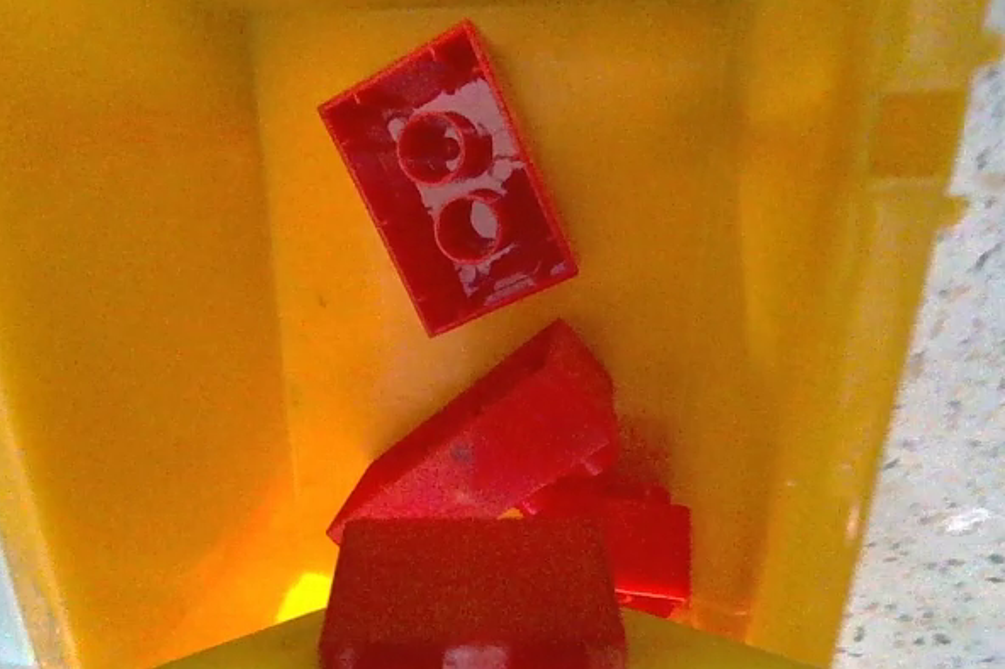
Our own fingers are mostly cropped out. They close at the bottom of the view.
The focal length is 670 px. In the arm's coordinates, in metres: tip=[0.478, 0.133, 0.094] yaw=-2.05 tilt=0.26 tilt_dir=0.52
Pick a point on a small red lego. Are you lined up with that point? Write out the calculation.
Small red lego: pixel (535, 421)
Where the gripper would land: (474, 640)
Offset right in the image ≈ 0.002 m
Offset up in the image ≈ 0.017 m
Image right, in the arm's axes = (cos(yaw), sin(yaw)) = (cos(-2.05), sin(-2.05)) = (-0.461, -0.887)
Image up, in the arm's axes = (-sin(yaw), cos(yaw)) = (0.887, -0.461)
Move = offset right × image right + offset up × image up = 0.002 × (-0.461, -0.887) + 0.017 × (0.887, -0.461) = (0.014, -0.010) m
Target = tip + move = (0.478, 0.133) + (0.014, -0.010) = (0.492, 0.123) m
Distance to move = √(0.014² + (-0.010)²) = 0.017 m
Lined up (within 0.02 m)? 0.017 < 0.02, so yes
